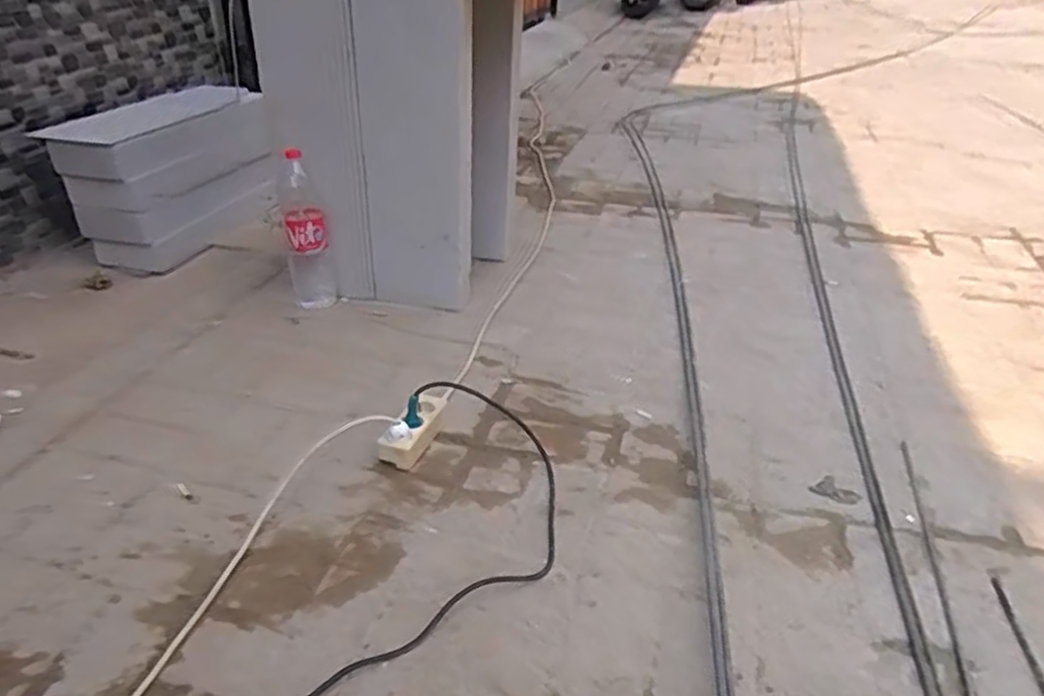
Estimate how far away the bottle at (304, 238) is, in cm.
146.8
